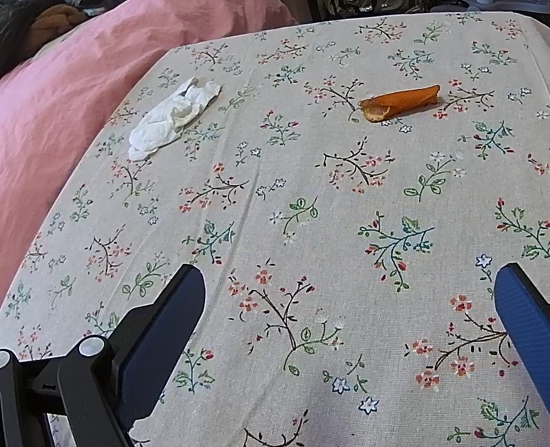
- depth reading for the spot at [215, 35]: 0.57 metres
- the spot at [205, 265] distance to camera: 0.26 metres
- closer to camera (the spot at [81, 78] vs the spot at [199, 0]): The spot at [81, 78]
